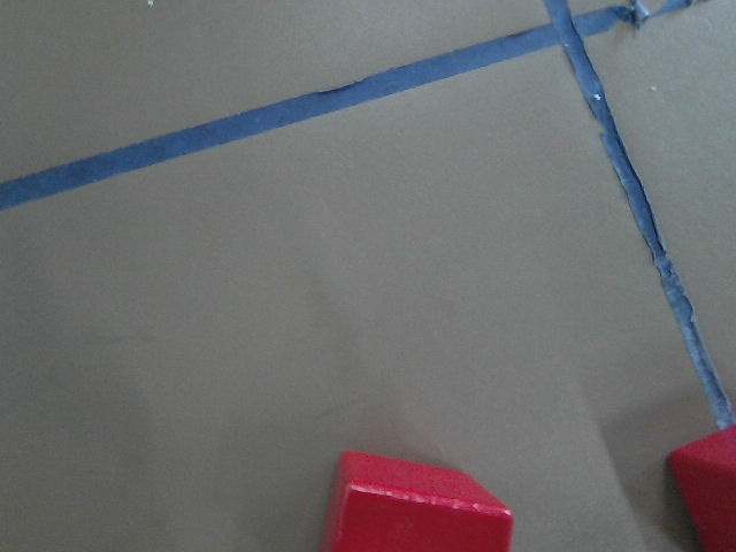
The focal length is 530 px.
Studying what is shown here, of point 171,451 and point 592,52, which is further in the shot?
point 592,52

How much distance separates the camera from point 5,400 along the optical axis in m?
0.188

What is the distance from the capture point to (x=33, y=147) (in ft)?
0.661

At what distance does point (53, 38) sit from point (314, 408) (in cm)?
17.6

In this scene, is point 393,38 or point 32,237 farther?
point 393,38

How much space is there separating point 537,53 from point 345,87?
83mm

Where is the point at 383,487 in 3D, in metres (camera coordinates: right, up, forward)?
(0.004, -0.057, 0.148)

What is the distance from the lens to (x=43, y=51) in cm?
20.7

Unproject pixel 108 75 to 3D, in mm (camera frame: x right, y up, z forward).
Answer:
(-101, 79, 208)

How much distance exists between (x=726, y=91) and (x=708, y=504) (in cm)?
17.1

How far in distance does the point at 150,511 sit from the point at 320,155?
14.4 centimetres

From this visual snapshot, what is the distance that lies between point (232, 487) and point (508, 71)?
0.196 m

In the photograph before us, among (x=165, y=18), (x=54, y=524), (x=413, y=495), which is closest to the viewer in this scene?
(x=413, y=495)

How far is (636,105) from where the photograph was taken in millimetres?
226

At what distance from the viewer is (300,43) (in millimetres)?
217

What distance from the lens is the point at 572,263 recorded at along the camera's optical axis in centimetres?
21.4

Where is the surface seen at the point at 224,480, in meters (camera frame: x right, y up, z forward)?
(-0.051, -0.072, 0.191)

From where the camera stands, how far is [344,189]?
21.0cm

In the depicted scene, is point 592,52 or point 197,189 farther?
point 592,52

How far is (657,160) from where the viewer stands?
223 millimetres

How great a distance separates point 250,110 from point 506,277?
0.121 meters

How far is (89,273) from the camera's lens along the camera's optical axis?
0.197m

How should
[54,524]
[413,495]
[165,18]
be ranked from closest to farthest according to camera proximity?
[413,495] → [54,524] → [165,18]
